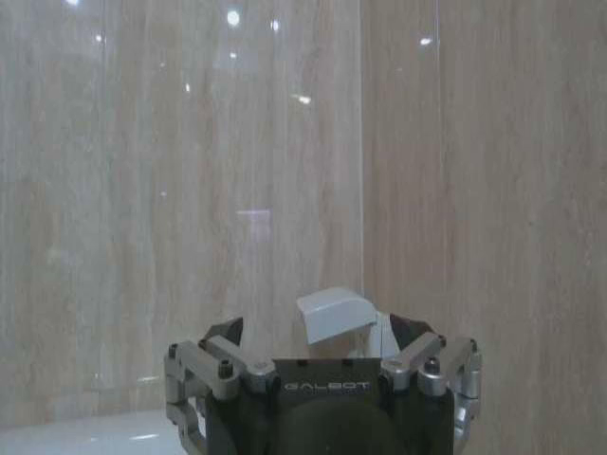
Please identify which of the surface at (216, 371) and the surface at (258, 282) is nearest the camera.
the surface at (216, 371)
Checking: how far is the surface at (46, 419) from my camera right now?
about 47.7cm
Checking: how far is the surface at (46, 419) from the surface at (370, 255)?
about 56.2cm
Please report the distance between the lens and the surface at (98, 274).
about 50.6cm
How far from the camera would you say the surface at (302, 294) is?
about 57.3cm
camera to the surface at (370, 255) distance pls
about 57.3cm
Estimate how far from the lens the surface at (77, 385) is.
about 48.8cm
